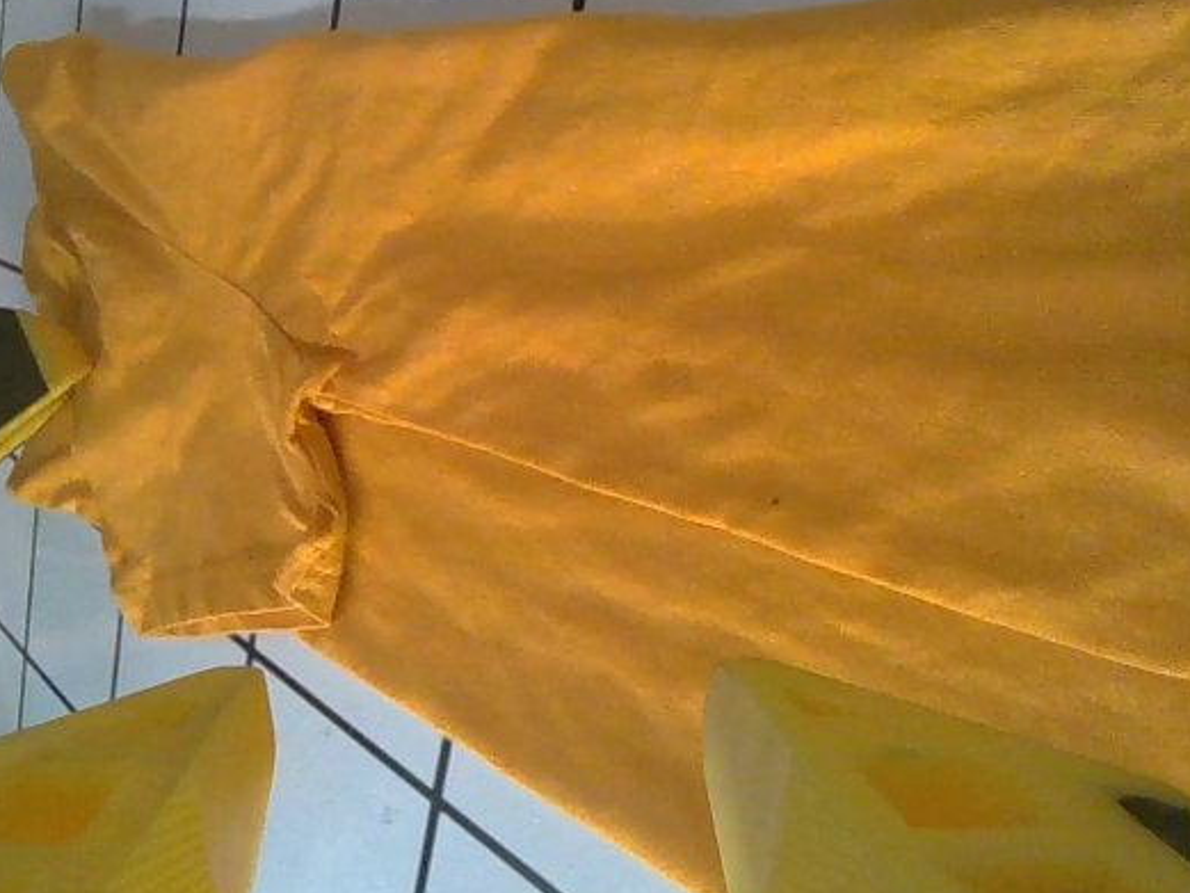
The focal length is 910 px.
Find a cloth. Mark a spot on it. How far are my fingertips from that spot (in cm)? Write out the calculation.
Where the fingertips would meet: pixel (487, 710), depth: about 9.3 cm
Cloth: pixel (572, 361), depth: about 21.8 cm
Ahead = object depth - fingertip depth = 21.8 - 9.3 = 12.5 cm
Right of the fingertips: about 2.3 cm
Down from the fingertips: about -3.8 cm
Total distance = sqrt(ahead^2 + right^2 + down^2) = sqrt(12.5^2 + 2.3^2 + (-3.8)^2) = 13.3 cm
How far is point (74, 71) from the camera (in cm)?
35.5
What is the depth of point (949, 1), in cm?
16.1
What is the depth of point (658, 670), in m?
0.207
